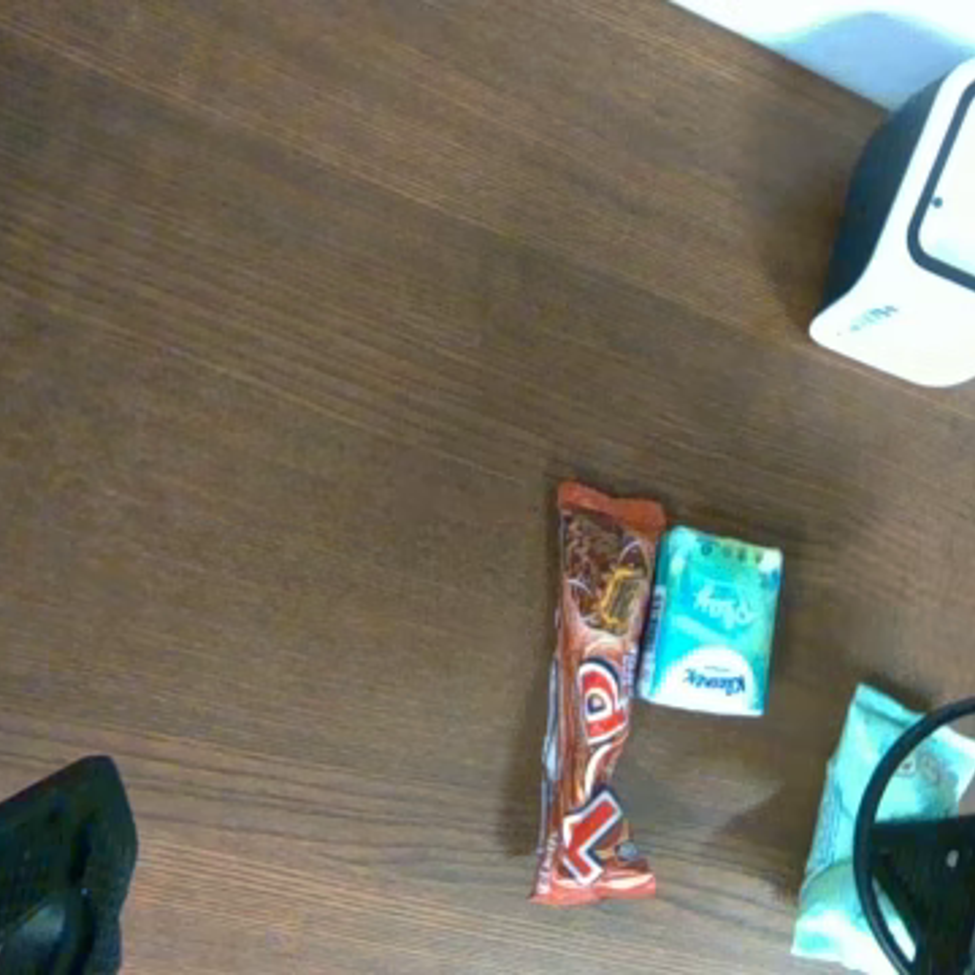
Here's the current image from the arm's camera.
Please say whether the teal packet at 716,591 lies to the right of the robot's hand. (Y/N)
Y.
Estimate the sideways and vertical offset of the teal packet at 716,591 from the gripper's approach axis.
You'd move 0.062 m right and 0.133 m down.
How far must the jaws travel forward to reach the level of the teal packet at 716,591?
0.250 m from the fingertips.
